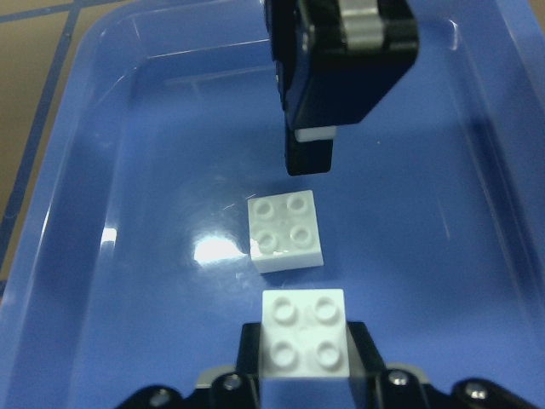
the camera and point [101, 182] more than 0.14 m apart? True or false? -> True
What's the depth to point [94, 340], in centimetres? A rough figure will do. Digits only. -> 19
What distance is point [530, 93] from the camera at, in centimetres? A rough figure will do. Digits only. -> 19
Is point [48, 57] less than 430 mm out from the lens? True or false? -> True
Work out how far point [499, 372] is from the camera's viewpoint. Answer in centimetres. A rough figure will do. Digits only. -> 16
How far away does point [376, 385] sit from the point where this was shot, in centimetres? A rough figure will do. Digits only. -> 11
